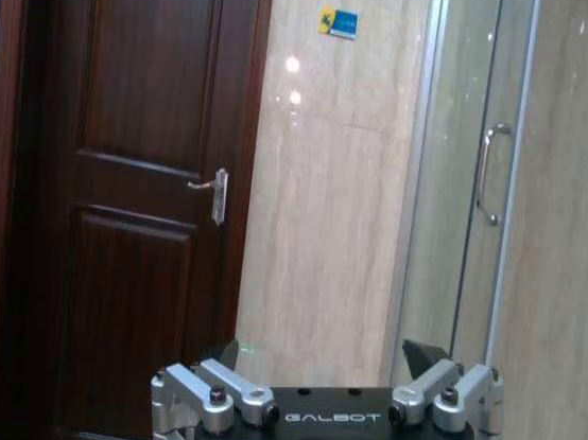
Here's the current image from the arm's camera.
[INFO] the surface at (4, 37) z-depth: 107.7 centimetres
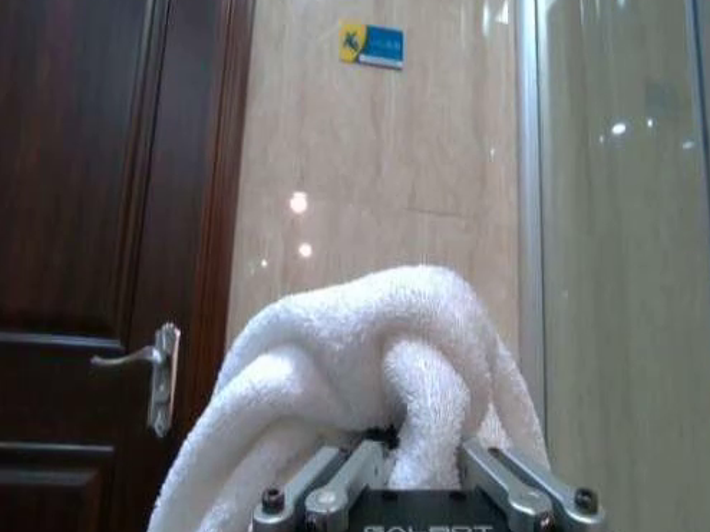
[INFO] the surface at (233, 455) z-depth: 18.4 centimetres
